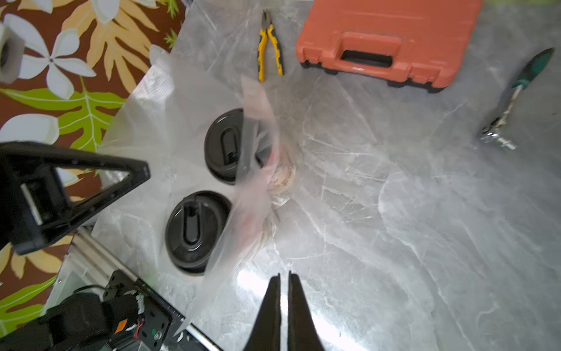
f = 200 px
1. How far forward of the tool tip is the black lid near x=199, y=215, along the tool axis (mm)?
Still 112 millimetres.
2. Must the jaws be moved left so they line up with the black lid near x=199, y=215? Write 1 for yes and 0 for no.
1
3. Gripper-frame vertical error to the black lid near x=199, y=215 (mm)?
The gripper should go 45 millimetres down.
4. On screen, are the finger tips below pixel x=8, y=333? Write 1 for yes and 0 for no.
0.
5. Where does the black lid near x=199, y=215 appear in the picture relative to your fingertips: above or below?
In the picture, the black lid near x=199, y=215 is above the fingertips.
